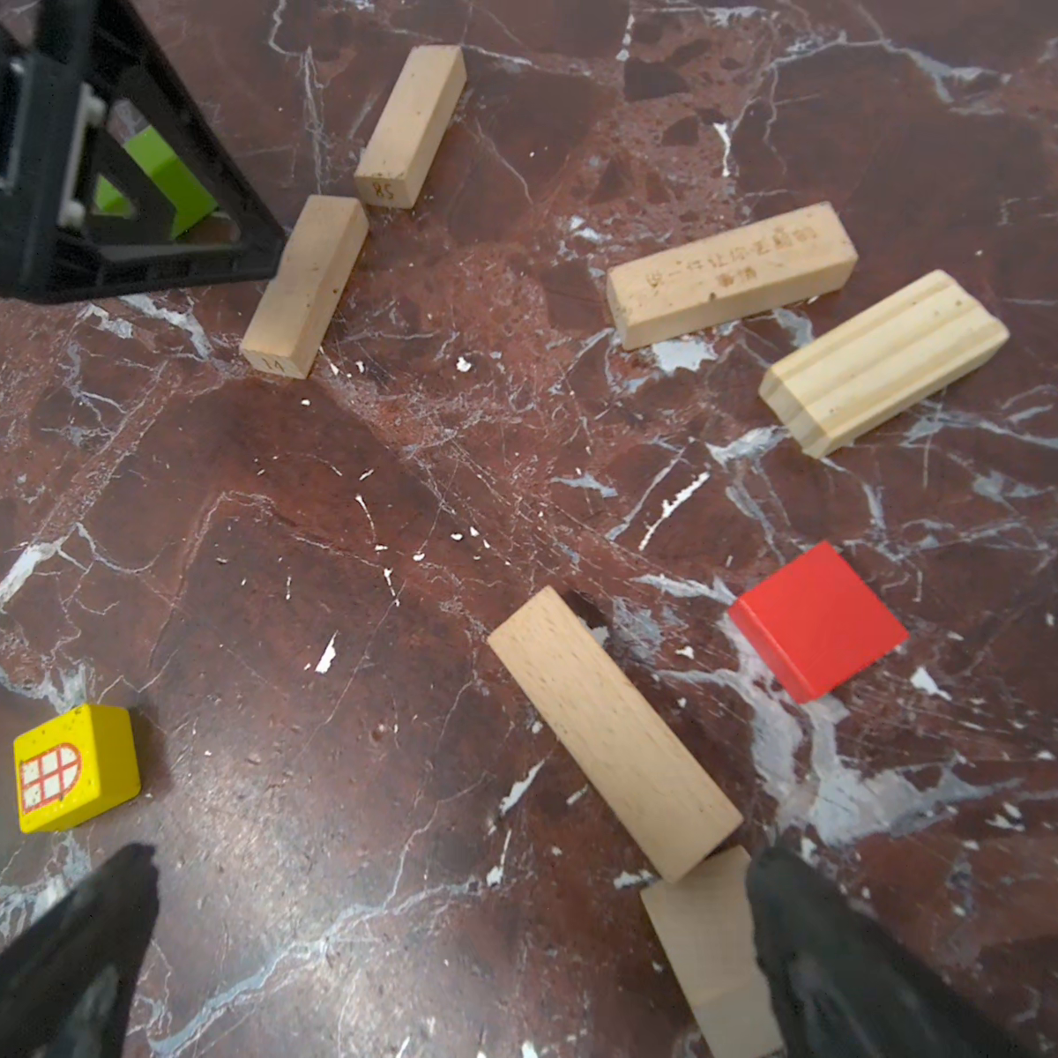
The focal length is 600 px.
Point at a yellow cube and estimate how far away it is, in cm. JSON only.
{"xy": [77, 762], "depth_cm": 18.9}
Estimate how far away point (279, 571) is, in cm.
21.7
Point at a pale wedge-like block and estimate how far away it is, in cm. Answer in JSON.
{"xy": [764, 266], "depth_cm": 20.0}
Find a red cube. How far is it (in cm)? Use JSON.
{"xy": [812, 619], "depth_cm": 16.1}
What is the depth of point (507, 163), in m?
0.260
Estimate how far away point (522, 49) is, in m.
0.282
